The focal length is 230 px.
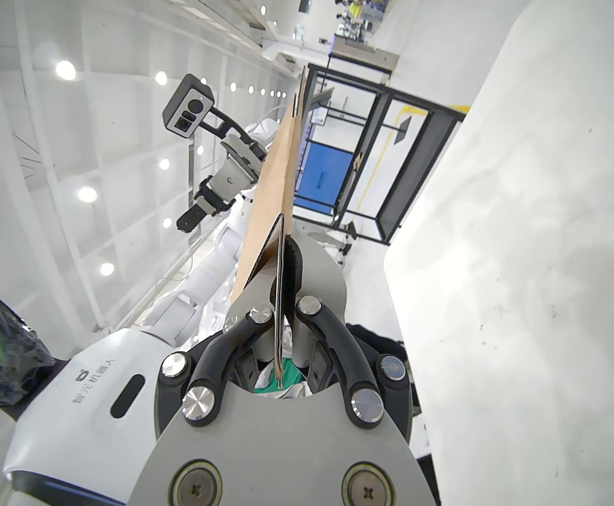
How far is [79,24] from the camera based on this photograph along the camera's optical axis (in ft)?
7.580

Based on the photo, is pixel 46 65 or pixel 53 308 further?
pixel 53 308

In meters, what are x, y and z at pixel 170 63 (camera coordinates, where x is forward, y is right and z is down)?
(3.574, -1.908, -3.081)

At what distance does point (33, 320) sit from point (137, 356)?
383.0cm

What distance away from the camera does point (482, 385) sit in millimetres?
263

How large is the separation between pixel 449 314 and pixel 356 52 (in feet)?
14.606

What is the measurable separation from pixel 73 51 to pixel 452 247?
4.076 meters

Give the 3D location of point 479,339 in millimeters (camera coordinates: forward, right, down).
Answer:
(287, 254, 115)

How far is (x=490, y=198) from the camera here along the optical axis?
325 millimetres

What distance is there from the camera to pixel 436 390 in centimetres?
33.6

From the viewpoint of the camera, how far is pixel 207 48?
4.158 meters

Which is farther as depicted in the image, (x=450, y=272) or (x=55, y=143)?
(x=55, y=143)

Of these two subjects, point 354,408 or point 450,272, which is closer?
point 354,408

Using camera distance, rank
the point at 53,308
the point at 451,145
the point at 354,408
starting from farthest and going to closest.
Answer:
the point at 53,308
the point at 451,145
the point at 354,408

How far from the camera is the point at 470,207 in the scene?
1.194ft

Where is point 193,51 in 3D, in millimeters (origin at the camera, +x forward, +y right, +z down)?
(3883, -1674, -3583)

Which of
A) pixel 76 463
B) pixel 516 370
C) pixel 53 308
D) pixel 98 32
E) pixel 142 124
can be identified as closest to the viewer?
pixel 516 370

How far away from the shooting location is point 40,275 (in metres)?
2.727

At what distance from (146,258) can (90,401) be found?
4801 mm

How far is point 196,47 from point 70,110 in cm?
258.1

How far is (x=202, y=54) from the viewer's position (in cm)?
409.1

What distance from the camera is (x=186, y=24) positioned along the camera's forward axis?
3557 millimetres

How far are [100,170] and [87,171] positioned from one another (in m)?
0.187
